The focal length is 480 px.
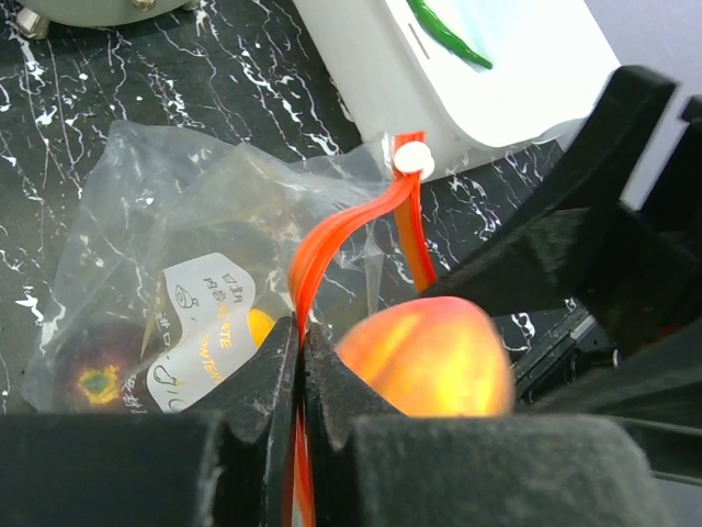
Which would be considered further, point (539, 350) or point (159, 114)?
point (539, 350)

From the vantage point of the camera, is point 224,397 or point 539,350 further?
point 539,350

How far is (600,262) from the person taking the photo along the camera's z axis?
0.210 metres

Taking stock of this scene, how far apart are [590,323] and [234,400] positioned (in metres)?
0.638

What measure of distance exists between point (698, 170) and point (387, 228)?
1.119 feet

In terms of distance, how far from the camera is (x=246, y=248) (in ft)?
1.381

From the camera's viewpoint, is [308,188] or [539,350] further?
[539,350]

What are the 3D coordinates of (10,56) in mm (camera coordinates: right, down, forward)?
(-282, -172, 365)

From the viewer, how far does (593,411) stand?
0.477 feet

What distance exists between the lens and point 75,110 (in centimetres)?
37.9

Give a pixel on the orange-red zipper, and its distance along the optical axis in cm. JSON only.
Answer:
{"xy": [332, 236], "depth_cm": 14.2}

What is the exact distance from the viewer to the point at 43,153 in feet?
1.165

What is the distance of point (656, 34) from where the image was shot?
2.142 ft

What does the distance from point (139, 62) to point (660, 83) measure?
417 mm

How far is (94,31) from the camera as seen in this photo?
0.412 meters

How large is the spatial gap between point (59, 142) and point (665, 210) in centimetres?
40.4

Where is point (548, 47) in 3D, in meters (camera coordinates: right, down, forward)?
(0.247, -0.271, 0.619)

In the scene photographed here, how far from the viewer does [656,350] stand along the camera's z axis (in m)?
0.142
